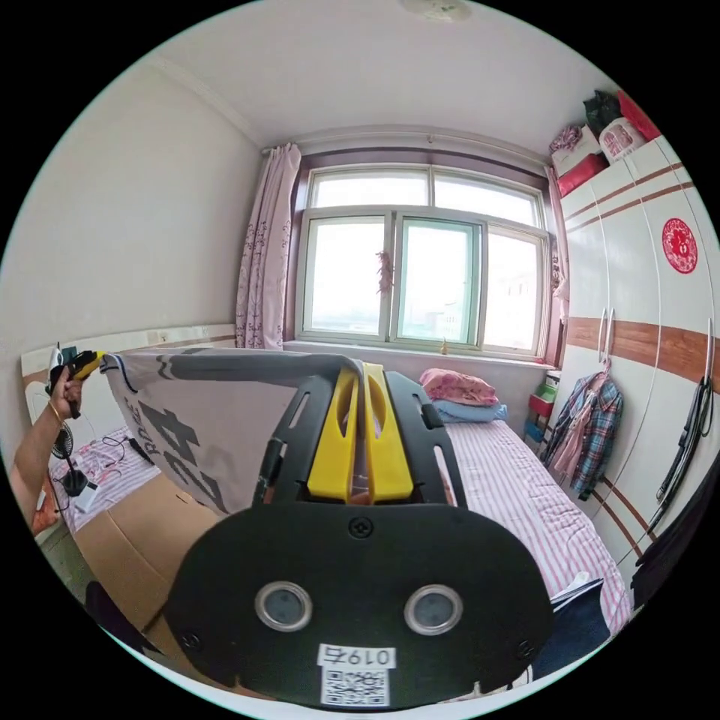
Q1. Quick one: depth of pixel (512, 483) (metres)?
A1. About 0.90 metres.

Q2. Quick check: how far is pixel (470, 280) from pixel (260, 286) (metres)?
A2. About 2.49 metres.

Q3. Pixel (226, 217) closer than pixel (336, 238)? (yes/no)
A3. Yes.

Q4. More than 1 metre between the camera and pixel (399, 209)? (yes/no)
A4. Yes.

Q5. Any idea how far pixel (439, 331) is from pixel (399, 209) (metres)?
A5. About 1.57 metres.

